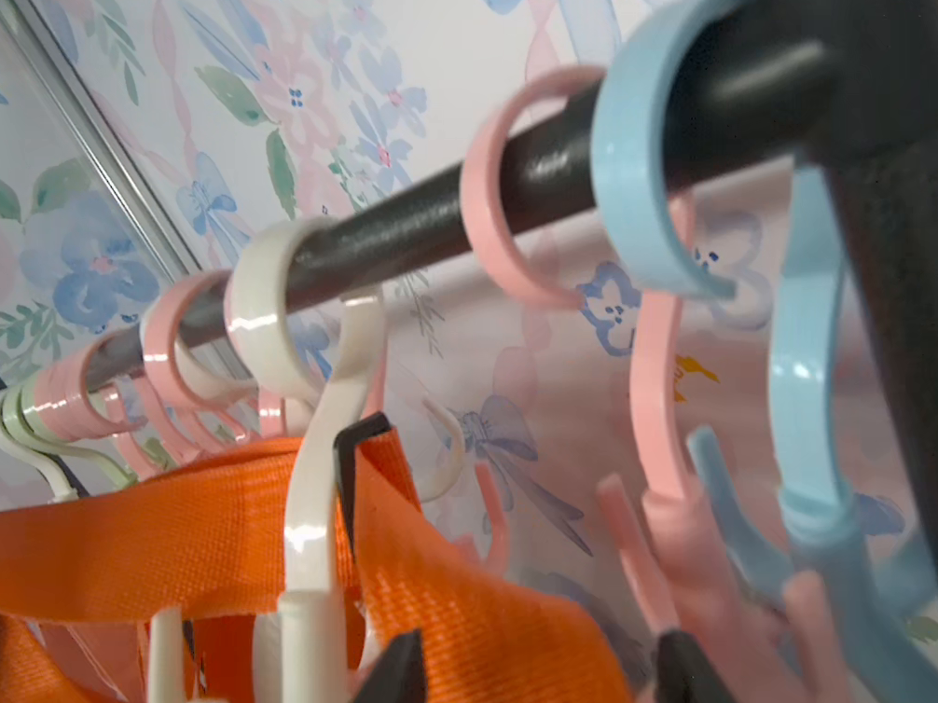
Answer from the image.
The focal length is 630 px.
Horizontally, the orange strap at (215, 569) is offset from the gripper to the left.
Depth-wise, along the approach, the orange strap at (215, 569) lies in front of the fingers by 6.6 centimetres.
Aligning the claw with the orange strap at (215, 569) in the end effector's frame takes 9.7 centimetres to the left and 5.3 centimetres down.
